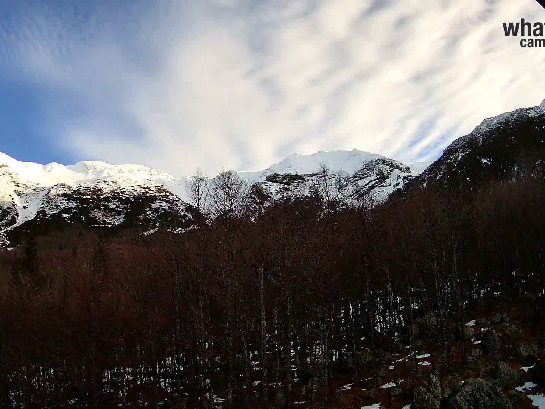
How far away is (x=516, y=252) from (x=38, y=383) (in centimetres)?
4065

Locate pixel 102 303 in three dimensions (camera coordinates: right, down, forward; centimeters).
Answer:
(-1070, 624, 2024)

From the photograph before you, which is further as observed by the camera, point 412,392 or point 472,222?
point 472,222

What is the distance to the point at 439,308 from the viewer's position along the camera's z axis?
2093 cm

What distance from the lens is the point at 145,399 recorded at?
72.6 ft

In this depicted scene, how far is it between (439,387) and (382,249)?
1061 cm

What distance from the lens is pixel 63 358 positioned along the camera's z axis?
22.7 meters

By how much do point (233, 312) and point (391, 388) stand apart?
914 cm

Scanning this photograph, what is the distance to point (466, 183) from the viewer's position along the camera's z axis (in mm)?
31366

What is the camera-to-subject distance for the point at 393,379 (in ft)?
65.0

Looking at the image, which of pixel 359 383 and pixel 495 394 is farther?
pixel 359 383

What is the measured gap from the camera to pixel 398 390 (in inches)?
697

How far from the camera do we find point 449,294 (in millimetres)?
34273

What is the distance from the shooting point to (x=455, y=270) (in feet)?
69.2

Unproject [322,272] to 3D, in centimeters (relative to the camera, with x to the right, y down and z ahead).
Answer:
(271, 376, 1916)

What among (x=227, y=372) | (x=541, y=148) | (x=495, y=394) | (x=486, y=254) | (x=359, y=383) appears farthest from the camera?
(x=541, y=148)

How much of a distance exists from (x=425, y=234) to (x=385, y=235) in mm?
5402

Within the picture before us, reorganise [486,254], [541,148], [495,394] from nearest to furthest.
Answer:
[495,394] → [486,254] → [541,148]

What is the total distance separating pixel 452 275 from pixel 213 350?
17094 mm

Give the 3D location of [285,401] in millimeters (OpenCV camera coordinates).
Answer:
(633, 10569, 18276)

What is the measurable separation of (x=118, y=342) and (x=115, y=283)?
556 centimetres

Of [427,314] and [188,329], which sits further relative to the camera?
[427,314]

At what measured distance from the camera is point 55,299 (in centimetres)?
2200
